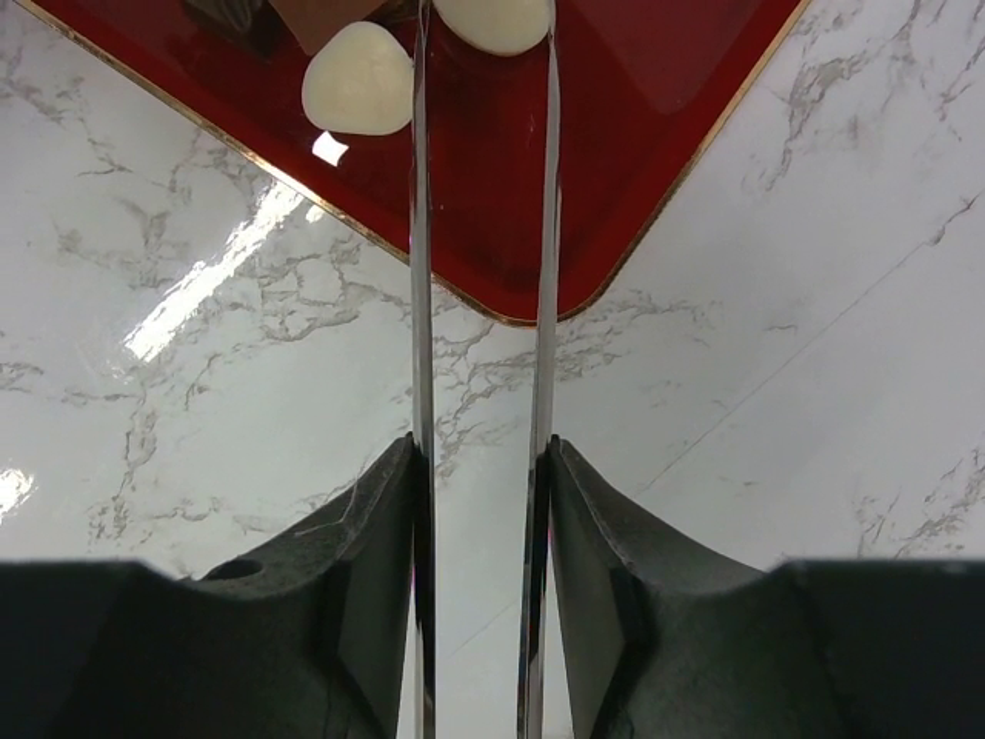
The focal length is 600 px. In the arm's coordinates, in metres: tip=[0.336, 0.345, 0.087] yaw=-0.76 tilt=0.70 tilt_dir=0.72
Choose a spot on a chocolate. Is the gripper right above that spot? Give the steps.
Chocolate: at (251, 23)
Spot straight below the gripper: (468, 393)
Offset right in the image: about -0.063 m
Offset up in the image: about 0.117 m
Image right, in the arm's axes = (cos(yaw), sin(yaw)) = (cos(-0.76), sin(-0.76)) = (0.725, -0.689)
Image up, in the arm's axes = (-sin(yaw), cos(yaw)) = (0.689, 0.725)
Move = offset right * image right + offset up * image up = -0.063 * (0.725, -0.689) + 0.117 * (0.689, 0.725) = (0.035, 0.128) m
Goal = tip + move = (0.336, 0.345) + (0.035, 0.128) = (0.371, 0.473) m
Distance to move = sqrt(0.035^2 + 0.128^2) = 0.133 m
Lined up (within 0.02 m)? 0.133 >= 0.02, so no
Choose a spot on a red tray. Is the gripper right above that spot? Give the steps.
Red tray: at (654, 70)
Spot straight below the gripper: (468, 393)
Offset right in the image: about 0.064 m
Offset up in the image: about 0.110 m
Image right, in the arm's axes = (cos(yaw), sin(yaw)) = (cos(-0.76), sin(-0.76)) = (0.725, -0.689)
Image up, in the arm's axes = (-sin(yaw), cos(yaw)) = (0.689, 0.725)
Move = offset right * image right + offset up * image up = 0.064 * (0.725, -0.689) + 0.110 * (0.689, 0.725) = (0.122, 0.036) m
Goal = tip + move = (0.336, 0.345) + (0.122, 0.036) = (0.458, 0.381) m
Distance to move = sqrt(0.122^2 + 0.036^2) = 0.127 m
Lined up (within 0.02 m)? 0.127 >= 0.02, so no
